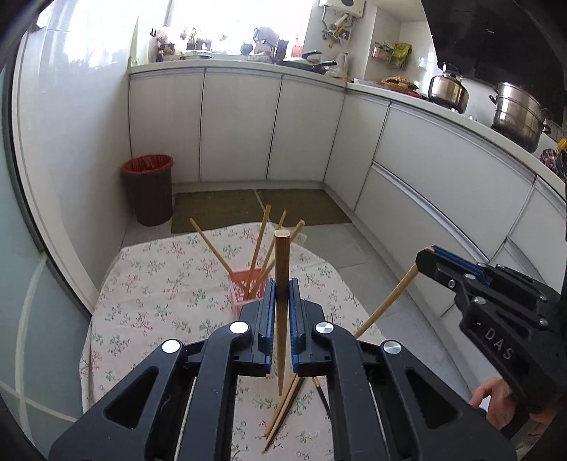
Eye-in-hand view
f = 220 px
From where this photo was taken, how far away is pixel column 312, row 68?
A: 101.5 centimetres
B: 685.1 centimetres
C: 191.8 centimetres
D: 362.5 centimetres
A
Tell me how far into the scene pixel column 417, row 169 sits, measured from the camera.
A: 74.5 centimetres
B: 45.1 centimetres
A
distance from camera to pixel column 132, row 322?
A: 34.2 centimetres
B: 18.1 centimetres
A
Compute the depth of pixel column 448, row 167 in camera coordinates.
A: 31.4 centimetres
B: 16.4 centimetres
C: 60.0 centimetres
C
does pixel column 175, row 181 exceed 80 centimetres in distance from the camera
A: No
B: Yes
B
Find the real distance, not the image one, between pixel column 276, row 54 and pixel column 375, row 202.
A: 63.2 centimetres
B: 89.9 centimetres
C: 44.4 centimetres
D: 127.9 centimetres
D
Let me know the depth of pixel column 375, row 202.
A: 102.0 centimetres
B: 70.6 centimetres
A
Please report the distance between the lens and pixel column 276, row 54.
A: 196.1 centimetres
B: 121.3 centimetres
B
